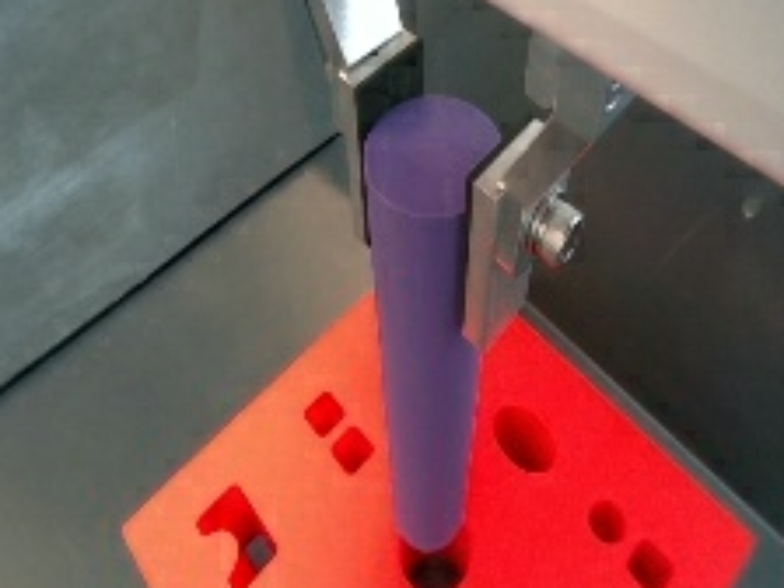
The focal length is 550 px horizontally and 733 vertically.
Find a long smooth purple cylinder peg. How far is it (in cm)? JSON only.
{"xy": [421, 162], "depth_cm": 12.4}
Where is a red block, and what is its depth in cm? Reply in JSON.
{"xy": [596, 568], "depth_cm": 26.2}
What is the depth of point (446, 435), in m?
0.170
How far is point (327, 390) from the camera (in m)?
0.314
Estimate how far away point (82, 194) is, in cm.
40.4
